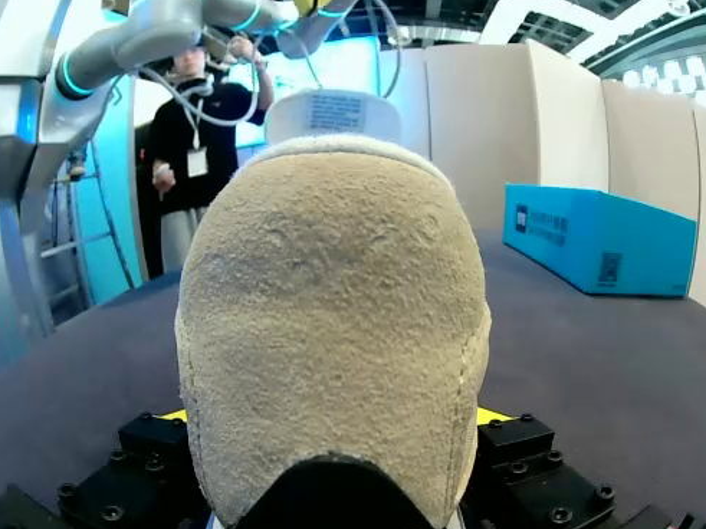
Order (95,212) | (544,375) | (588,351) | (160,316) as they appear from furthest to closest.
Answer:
(95,212) → (160,316) → (588,351) → (544,375)

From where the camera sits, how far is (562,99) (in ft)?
4.262

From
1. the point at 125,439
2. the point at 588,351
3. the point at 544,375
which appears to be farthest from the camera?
the point at 588,351

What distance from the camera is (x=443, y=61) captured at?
157.0cm

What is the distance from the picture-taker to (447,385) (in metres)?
0.059

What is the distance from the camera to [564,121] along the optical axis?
4.376 ft

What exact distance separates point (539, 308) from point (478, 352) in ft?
0.941

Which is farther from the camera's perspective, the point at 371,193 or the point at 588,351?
the point at 588,351

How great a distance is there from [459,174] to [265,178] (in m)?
1.881

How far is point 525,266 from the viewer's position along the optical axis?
0.455m

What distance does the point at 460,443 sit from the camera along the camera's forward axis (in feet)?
0.194

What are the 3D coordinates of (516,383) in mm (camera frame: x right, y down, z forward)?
(111, 76, 170)

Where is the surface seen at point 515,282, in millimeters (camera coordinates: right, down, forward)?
(225, 21, 377)

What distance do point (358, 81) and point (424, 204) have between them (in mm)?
1789

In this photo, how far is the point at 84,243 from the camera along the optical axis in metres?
1.544

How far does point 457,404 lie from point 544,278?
42.7 cm

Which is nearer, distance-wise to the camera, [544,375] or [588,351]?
[544,375]

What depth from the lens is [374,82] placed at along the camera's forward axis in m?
1.498

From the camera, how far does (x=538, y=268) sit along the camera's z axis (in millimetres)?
446

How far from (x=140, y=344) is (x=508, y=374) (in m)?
0.299

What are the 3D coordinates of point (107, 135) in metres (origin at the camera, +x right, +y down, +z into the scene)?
(-1.971, -1.121, 1.702)

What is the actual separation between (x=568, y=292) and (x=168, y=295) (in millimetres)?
526
